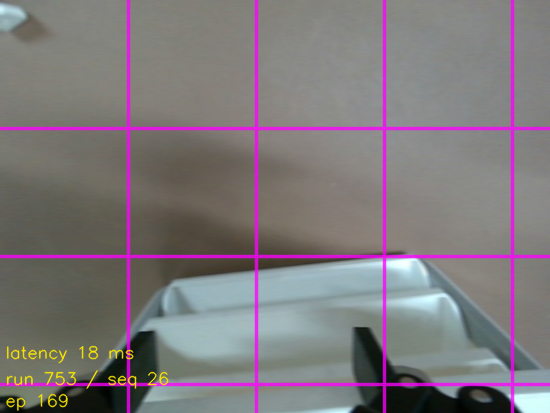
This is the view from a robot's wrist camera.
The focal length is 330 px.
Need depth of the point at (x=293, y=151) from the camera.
31.3 centimeters

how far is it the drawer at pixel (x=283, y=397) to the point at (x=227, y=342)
9.8 centimeters

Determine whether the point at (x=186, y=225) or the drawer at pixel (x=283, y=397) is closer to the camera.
the drawer at pixel (x=283, y=397)

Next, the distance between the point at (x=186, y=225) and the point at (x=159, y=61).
15.3 centimeters

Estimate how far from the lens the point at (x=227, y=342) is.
27.3 centimeters

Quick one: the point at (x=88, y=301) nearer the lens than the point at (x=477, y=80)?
nope

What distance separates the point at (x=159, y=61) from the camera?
29.0 centimeters

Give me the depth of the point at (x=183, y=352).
27.6 centimeters

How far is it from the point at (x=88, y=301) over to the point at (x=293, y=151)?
27.1 centimeters

